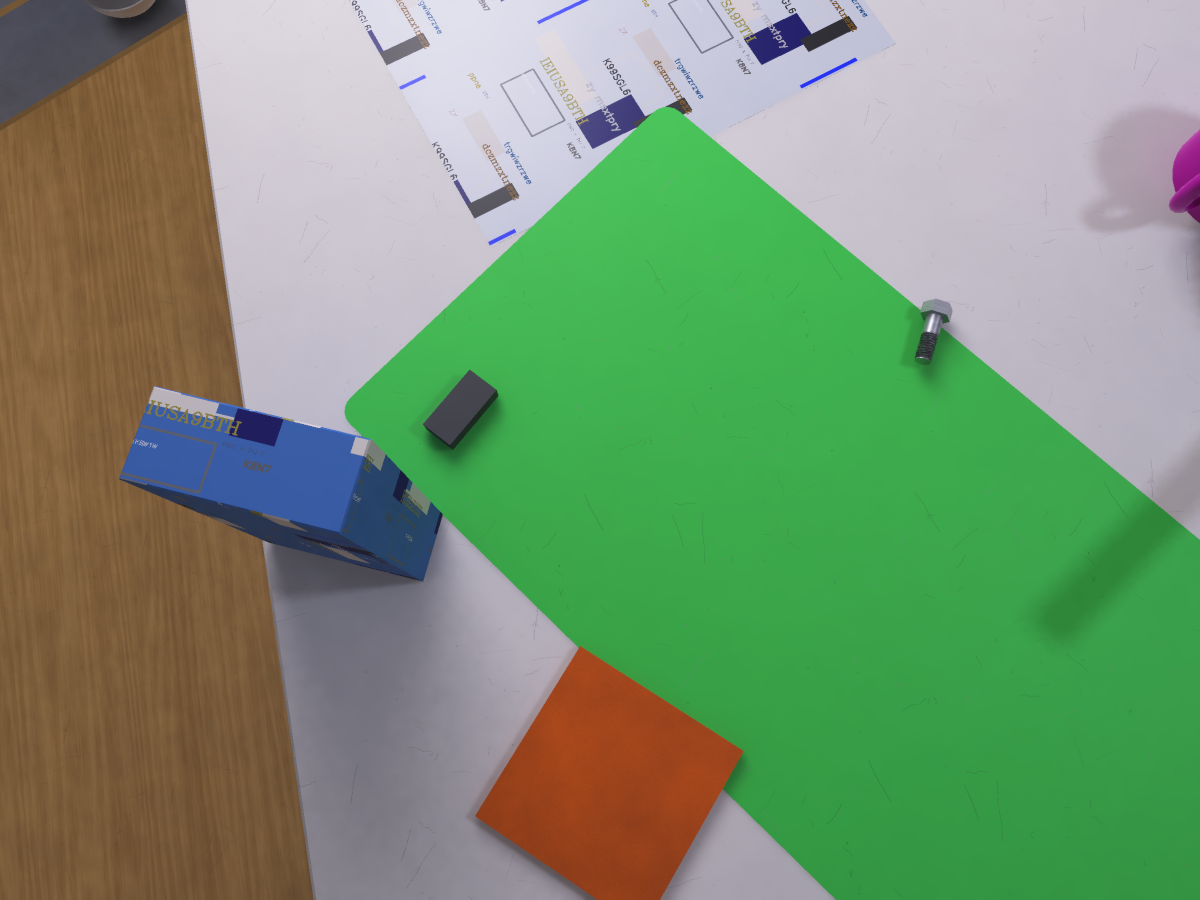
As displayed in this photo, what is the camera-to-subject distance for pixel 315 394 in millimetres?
555

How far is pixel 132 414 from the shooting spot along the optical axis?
53.20 inches

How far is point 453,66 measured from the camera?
60.9 centimetres

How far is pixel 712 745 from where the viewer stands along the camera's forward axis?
50.0 centimetres

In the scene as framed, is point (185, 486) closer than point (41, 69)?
Yes

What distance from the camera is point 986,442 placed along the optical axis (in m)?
0.546

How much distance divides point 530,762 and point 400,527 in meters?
0.150

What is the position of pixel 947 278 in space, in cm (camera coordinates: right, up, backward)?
(21.1, 10.4, -57.1)

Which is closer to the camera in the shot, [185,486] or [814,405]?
[185,486]

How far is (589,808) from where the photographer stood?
49.3 centimetres

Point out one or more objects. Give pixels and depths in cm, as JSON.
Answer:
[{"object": "block", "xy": [461, 409], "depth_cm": 54.0}, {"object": "tile", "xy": [609, 783], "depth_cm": 49.6}]

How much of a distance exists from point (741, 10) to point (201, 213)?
107.2cm

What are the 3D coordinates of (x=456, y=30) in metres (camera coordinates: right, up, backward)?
(-0.094, 0.275, -0.615)

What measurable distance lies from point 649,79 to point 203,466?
0.389 m

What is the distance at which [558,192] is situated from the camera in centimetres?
58.6

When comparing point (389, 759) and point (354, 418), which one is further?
point (354, 418)

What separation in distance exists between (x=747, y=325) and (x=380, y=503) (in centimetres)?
26.1

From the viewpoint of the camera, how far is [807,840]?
0.494 metres
